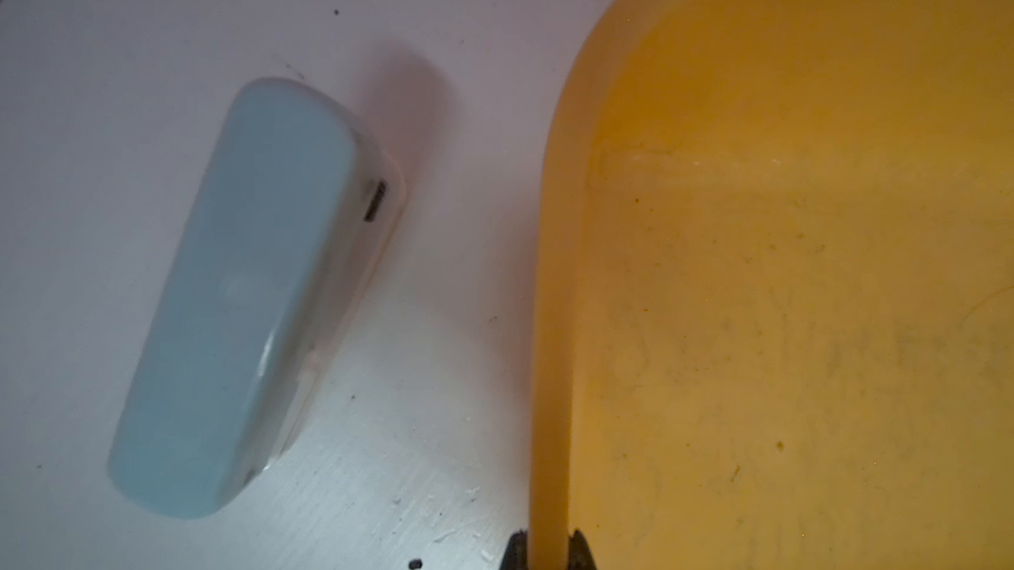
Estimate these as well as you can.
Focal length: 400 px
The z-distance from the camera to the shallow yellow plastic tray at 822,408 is 160 millimeters.
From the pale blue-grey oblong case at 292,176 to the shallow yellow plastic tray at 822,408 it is 192 millimeters.
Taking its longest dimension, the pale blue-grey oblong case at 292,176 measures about 102 millimeters.
